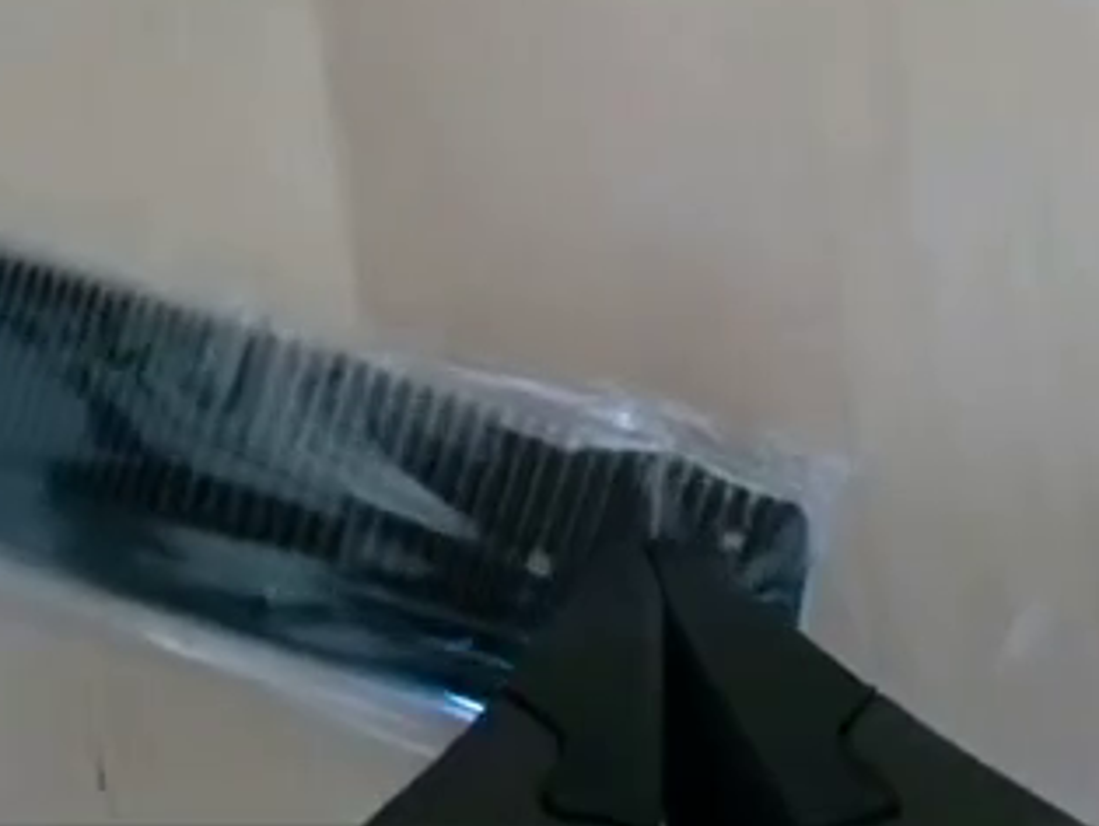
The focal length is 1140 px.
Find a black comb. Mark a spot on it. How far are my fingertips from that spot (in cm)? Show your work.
Where the fingertips would meet: at (661, 601), depth ≈ 10.9 cm
Black comb: at (302, 495), depth ≈ 10.6 cm
Forward = object depth - fingertip depth = 10.6 - 10.9 = -0.3 cm
Right of the fingertips ≈ -3.4 cm
Down from the fingertips ≈ -1.0 cm
Total distance = √(forward² + right² + down²) = √((-0.3)² + (-3.4)² + (-1.0)²) = 3.6 cm
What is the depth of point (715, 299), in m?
0.11
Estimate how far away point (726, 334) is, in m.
0.11
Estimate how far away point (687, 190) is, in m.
0.11
